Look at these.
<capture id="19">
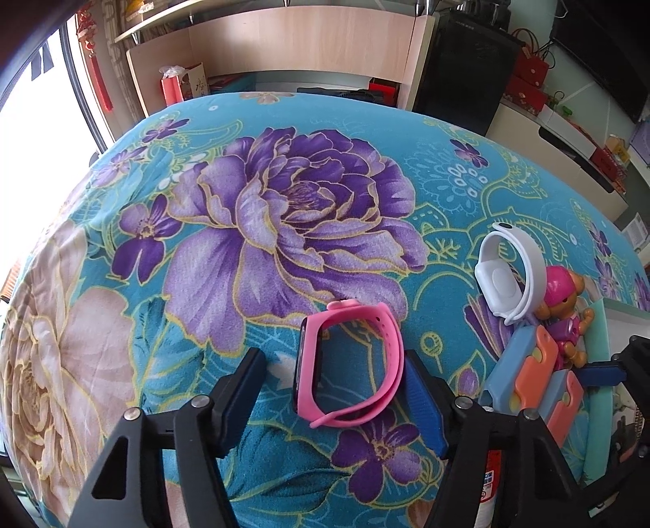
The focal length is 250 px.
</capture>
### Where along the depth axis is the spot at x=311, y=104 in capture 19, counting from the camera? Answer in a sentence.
The range from the camera to the spot at x=311, y=104 in capture 19 is 24.5 cm.

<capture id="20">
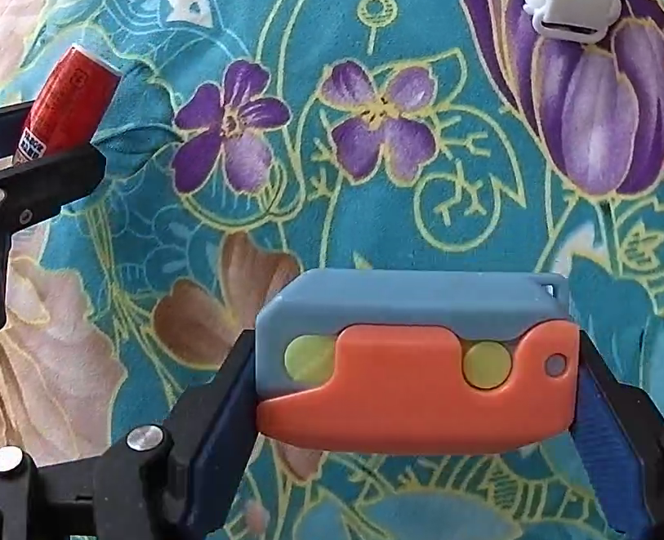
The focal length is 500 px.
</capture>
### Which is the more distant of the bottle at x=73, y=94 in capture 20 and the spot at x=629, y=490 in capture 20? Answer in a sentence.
Looking at the bottle at x=73, y=94 in capture 20 and the spot at x=629, y=490 in capture 20, the one further back is the bottle at x=73, y=94 in capture 20.

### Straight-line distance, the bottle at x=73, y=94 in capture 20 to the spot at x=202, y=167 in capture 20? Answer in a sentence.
The distance from the bottle at x=73, y=94 in capture 20 to the spot at x=202, y=167 in capture 20 is 5.3 cm.

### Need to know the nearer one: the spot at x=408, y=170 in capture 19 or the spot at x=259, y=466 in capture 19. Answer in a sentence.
The spot at x=408, y=170 in capture 19 and the spot at x=259, y=466 in capture 19 differ in depth, and the closer of them is the spot at x=259, y=466 in capture 19.

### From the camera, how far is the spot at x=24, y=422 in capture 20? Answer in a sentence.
The picture puts the spot at x=24, y=422 in capture 20 at a depth of 18.9 cm.

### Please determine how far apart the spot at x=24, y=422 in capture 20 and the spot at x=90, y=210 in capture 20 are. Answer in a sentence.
The distance of the spot at x=24, y=422 in capture 20 from the spot at x=90, y=210 in capture 20 is about 10.4 cm.

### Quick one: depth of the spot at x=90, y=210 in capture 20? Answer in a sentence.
The scene depth at the spot at x=90, y=210 in capture 20 is 17.8 cm.

